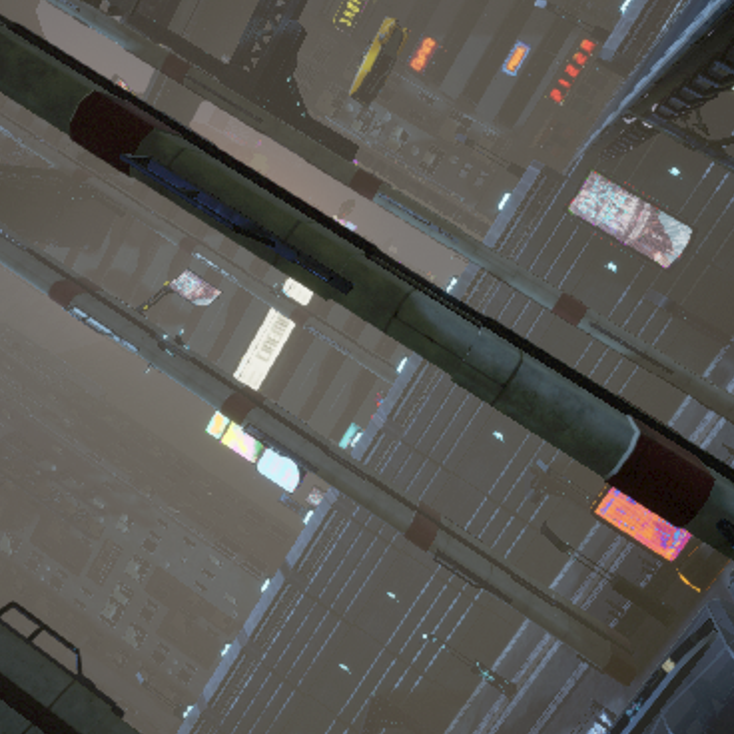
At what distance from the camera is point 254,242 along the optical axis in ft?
29.1

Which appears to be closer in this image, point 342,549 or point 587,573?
point 587,573

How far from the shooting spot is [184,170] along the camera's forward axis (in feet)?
29.0

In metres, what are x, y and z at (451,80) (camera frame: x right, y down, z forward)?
(6.02, -20.34, 42.66)

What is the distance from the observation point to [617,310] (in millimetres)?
34615

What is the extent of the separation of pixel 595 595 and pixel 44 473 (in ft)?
159

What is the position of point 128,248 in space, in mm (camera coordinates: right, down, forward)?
(-19762, -10172, 53294)

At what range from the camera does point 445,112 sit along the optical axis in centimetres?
4604

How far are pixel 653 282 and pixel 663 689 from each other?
24.5 metres

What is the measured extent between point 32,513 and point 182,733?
27281 millimetres

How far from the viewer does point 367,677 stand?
142 feet

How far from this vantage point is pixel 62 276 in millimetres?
28469

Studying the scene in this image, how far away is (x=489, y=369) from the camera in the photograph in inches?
335

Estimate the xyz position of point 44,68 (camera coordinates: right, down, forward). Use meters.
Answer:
(-4.71, -4.40, 9.09)

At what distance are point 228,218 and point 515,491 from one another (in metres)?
32.8

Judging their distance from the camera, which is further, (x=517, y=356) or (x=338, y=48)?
(x=338, y=48)

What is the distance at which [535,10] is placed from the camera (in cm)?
4039

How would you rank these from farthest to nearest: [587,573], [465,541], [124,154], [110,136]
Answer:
[587,573], [465,541], [110,136], [124,154]

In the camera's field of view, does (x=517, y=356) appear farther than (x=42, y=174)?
No

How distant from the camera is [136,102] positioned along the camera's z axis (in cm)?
985

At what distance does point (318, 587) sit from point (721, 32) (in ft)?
126

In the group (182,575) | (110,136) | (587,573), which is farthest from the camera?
(182,575)

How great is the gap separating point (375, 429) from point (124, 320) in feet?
57.0
